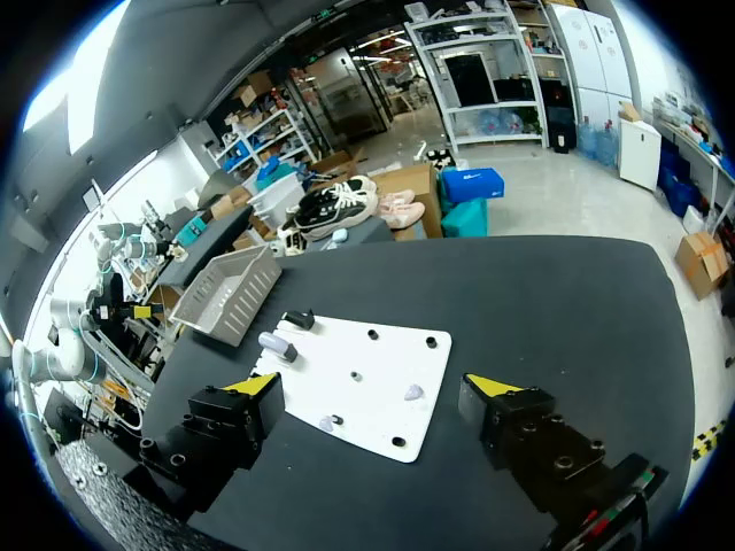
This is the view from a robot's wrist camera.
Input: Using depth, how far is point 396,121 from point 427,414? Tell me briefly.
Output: ~5861mm
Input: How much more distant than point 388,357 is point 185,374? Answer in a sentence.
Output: I'd say 167mm.
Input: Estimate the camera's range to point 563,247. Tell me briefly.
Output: Looks like 287mm.
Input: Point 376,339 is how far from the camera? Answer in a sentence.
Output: The camera is 317mm from point 376,339.
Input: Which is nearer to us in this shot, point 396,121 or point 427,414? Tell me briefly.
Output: Point 427,414, it seems.
